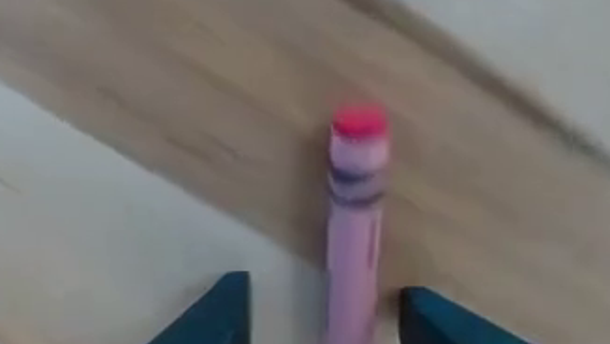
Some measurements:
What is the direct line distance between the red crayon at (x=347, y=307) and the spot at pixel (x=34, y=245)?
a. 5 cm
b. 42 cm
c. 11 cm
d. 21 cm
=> a
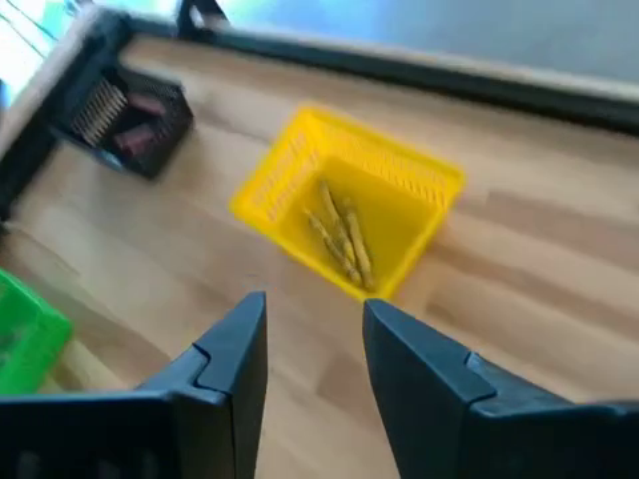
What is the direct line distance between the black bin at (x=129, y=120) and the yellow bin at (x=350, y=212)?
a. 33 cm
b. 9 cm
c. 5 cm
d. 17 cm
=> a
